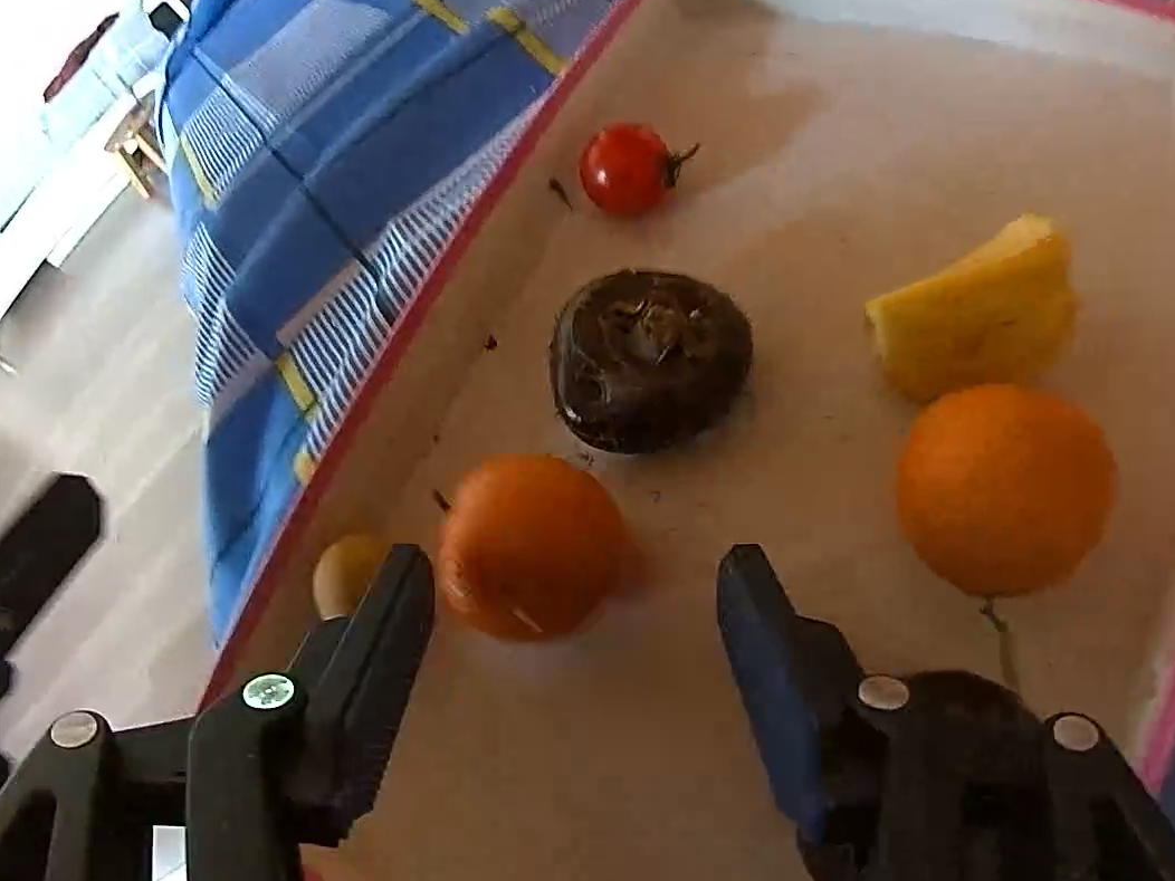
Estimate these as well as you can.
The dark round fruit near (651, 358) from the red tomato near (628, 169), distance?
64 mm

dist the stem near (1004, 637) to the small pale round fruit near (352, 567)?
140 mm

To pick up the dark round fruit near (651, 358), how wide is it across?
45 mm

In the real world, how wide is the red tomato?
27 mm

